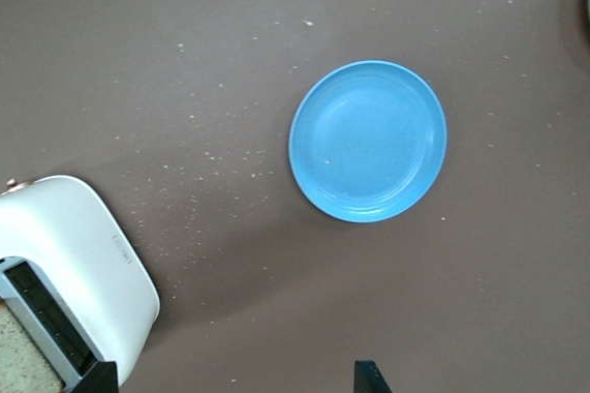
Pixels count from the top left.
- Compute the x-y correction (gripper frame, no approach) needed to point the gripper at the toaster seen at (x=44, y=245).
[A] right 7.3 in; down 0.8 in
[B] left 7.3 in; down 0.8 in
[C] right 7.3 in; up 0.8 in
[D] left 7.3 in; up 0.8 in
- D
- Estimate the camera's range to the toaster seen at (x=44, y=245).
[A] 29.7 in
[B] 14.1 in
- B
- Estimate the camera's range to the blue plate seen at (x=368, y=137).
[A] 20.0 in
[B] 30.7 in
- A
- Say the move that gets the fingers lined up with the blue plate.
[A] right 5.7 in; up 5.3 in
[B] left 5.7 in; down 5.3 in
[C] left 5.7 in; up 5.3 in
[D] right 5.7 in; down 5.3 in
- A
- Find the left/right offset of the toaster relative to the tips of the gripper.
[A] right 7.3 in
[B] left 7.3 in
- B
